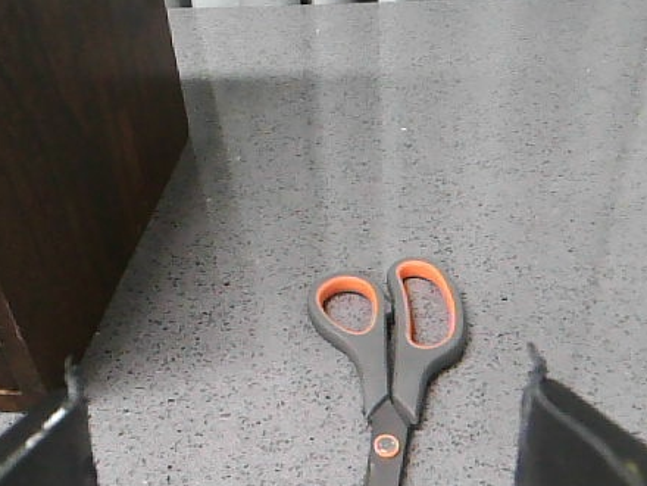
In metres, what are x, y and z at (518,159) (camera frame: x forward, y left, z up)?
(0.469, -0.126, 0.054)

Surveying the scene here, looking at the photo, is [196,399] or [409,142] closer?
[196,399]

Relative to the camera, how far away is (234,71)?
0.599 m

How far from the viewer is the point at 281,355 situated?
34.9 cm

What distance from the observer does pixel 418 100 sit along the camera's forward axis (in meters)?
0.539

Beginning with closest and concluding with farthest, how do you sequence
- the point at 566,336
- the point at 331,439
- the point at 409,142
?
the point at 331,439 < the point at 566,336 < the point at 409,142

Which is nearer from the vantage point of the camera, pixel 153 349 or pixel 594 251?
pixel 153 349

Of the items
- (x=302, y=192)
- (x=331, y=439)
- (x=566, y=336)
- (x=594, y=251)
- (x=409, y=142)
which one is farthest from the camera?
(x=409, y=142)

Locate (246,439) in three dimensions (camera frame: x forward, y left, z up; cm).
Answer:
(31.3, 3.4, -8.5)

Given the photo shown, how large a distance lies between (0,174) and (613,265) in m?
0.301

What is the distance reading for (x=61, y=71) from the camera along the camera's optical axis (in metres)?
0.317

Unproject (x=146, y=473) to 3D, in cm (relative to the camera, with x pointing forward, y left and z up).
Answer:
(30.2, 7.4, -9.6)

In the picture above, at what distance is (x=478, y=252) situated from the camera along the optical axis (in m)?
0.401

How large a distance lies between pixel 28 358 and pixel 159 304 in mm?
88

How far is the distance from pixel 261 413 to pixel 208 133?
0.847ft

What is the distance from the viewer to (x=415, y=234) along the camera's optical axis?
0.416m

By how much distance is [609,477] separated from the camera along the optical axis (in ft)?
0.263

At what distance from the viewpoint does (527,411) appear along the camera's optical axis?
102 millimetres

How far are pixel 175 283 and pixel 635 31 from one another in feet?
1.455

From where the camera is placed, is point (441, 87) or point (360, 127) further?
point (441, 87)

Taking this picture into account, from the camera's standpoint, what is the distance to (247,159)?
491 millimetres

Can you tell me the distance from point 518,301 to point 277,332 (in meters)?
0.124

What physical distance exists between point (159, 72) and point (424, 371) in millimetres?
253
